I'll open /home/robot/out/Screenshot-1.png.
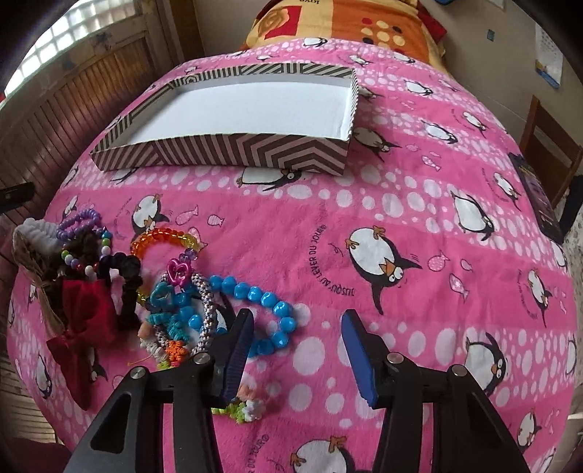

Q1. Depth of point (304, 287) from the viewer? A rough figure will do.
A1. 13 cm

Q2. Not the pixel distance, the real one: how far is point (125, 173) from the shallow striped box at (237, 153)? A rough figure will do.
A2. 16 cm

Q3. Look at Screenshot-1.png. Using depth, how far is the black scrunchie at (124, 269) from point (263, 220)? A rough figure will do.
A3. 10 cm

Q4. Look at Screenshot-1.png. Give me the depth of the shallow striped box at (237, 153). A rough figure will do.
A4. 17 cm

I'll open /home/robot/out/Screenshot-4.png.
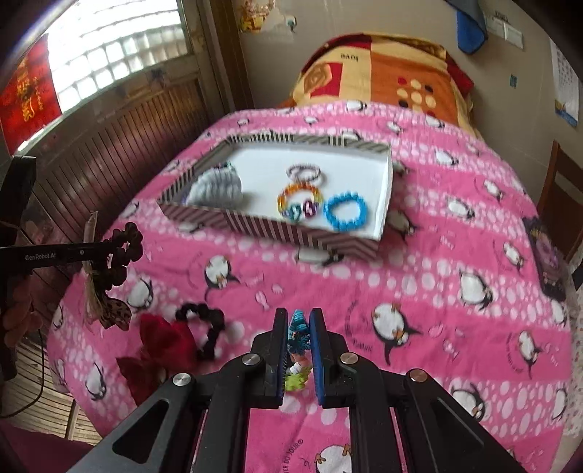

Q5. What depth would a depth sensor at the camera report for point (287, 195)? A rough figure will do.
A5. 31 cm

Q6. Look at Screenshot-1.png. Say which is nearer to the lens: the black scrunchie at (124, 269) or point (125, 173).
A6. The black scrunchie at (124, 269)

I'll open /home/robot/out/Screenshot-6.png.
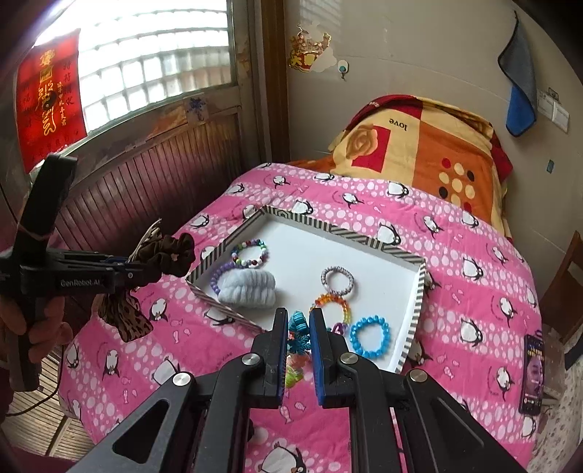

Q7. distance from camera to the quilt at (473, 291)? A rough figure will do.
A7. 31 cm

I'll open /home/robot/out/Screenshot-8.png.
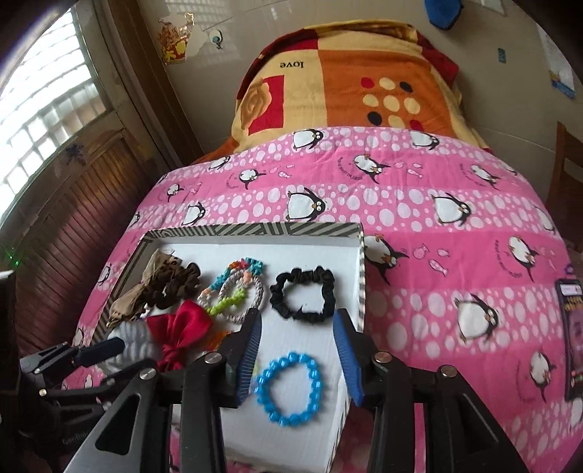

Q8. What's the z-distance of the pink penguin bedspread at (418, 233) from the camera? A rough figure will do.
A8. 23 cm

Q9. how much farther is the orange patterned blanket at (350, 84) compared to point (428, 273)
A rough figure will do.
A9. 13 cm

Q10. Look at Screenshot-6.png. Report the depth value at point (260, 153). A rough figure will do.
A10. 80 cm

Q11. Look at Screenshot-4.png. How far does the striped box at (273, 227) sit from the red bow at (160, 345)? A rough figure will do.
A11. 17 cm

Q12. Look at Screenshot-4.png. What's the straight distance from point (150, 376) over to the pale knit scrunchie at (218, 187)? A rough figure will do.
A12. 25 cm

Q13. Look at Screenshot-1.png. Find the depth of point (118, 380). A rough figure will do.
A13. 10 cm

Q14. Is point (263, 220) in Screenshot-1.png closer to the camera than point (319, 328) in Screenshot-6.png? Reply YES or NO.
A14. NO

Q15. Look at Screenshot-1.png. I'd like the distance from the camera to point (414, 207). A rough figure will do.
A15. 16 cm

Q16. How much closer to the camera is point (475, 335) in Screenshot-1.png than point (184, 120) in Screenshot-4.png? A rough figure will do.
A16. 46 cm

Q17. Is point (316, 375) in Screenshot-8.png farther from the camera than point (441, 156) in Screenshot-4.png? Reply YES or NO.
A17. NO

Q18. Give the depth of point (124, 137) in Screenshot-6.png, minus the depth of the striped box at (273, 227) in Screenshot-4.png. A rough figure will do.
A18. 9 cm

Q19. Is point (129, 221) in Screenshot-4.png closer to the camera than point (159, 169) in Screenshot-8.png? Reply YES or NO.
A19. YES

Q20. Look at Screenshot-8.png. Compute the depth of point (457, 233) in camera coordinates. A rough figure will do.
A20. 21 cm

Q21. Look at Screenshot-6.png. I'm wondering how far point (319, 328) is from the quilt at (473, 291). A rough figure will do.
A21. 39 cm

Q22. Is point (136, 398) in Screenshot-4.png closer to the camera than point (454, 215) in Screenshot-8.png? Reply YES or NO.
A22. YES

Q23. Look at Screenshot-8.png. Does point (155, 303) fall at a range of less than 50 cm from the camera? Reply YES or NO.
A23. YES

